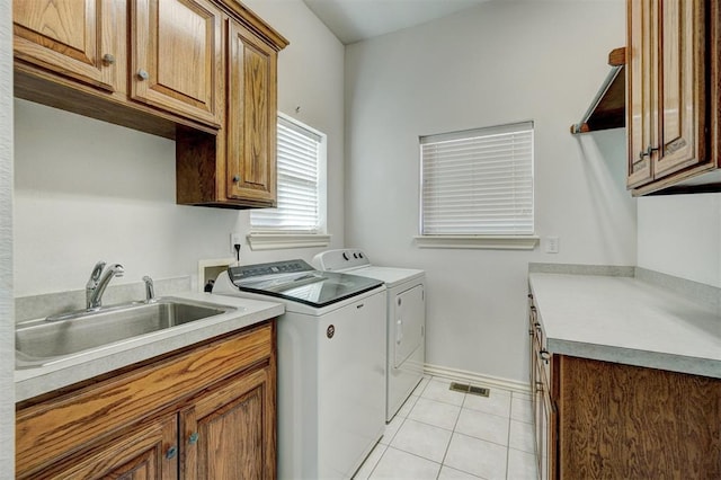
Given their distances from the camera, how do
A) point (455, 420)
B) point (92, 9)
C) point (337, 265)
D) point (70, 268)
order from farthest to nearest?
point (337, 265) → point (455, 420) → point (70, 268) → point (92, 9)

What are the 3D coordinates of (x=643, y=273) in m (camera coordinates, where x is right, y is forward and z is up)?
(1.76, 2.00, -0.21)

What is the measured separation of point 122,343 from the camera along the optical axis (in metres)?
0.90

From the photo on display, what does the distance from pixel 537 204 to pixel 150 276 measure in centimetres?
251

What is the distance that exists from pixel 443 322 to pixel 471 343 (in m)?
0.27

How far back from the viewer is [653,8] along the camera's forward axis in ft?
3.42

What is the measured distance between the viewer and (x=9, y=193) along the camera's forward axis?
46cm

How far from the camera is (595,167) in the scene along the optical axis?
2225mm

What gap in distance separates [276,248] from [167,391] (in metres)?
1.38

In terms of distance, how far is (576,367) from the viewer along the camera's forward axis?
0.93m

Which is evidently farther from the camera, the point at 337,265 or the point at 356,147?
the point at 356,147

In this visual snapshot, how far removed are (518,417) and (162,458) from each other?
6.80 feet

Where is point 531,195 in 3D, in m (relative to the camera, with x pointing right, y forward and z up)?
(1.30, 2.44, 0.34)

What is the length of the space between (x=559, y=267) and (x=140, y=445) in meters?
2.53

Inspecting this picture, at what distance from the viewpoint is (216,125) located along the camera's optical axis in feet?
4.90

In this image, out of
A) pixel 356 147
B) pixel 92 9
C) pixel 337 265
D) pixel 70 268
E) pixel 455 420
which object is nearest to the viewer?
pixel 92 9

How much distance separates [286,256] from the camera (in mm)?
2406

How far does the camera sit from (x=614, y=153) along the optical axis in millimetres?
2166

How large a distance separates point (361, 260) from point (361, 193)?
0.68 m

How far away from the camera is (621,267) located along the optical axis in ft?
7.12

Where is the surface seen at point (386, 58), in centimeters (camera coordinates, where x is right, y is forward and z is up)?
(24, 296, 167)

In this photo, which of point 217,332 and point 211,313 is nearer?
point 217,332

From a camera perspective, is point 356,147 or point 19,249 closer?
point 19,249
